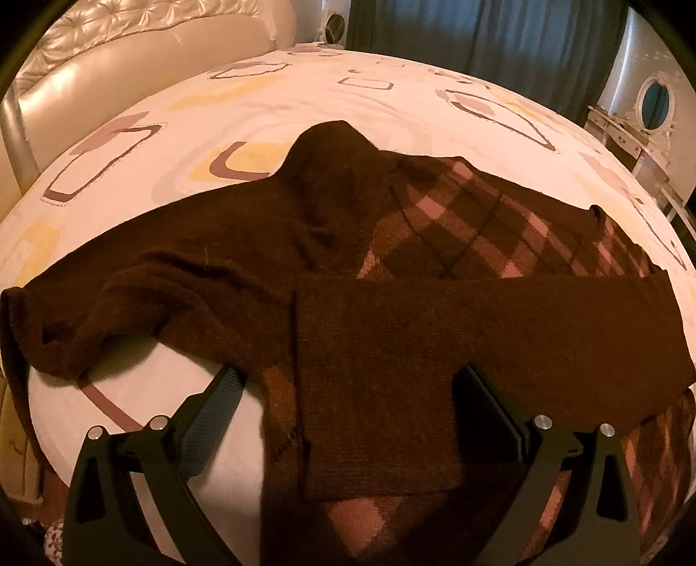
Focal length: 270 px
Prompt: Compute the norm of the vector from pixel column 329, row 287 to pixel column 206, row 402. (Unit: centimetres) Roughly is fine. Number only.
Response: 7

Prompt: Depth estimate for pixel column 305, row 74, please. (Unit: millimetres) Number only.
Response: 466

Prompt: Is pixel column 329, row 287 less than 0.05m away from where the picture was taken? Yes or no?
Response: no

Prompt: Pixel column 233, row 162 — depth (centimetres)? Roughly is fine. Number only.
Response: 20

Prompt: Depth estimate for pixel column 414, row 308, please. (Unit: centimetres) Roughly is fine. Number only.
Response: 11

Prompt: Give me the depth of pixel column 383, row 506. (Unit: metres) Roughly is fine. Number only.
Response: 0.07

